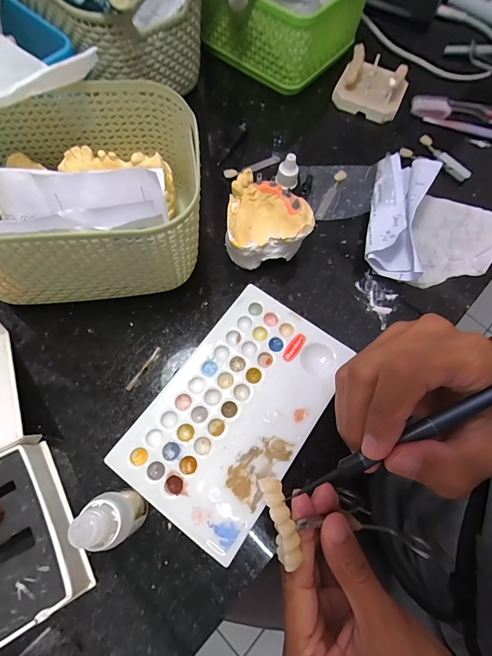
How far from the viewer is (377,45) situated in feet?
1.315

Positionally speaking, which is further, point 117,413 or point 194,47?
point 194,47

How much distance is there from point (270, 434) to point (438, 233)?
8.91 inches

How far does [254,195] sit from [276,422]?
0.544ft

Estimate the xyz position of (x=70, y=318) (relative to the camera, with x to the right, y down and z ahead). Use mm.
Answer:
(-128, -6, 236)

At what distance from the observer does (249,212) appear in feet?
0.806

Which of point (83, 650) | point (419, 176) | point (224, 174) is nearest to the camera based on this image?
point (83, 650)

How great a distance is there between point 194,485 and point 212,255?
16.9cm

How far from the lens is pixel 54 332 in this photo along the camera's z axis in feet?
0.760

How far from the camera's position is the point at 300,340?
0.229 meters

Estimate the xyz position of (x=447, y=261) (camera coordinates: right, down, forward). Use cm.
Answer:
(16.8, -5.5, 27.3)

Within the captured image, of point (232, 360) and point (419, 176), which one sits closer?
point (232, 360)

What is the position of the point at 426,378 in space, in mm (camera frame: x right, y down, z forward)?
(74, 21, 133)

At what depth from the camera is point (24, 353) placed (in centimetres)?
22.5

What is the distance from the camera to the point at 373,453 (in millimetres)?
144

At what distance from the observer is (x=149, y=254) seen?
0.620ft

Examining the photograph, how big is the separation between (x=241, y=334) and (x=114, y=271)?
92 mm

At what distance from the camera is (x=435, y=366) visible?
0.442 feet

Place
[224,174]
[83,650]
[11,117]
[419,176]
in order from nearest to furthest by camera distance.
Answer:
1. [83,650]
2. [11,117]
3. [419,176]
4. [224,174]

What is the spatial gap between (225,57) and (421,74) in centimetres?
22.4

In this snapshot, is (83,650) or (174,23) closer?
(83,650)

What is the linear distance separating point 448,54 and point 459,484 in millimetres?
482

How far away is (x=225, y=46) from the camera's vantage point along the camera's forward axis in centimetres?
34.2
